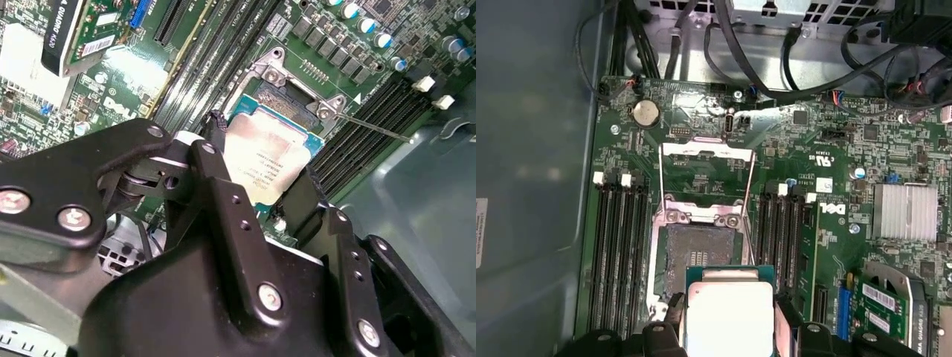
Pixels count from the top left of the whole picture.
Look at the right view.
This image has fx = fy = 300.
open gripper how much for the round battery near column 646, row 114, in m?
0.02 m

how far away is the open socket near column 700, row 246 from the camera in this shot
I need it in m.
0.23 m

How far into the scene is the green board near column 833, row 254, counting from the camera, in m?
0.23 m

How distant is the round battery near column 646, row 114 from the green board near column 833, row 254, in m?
0.18 m

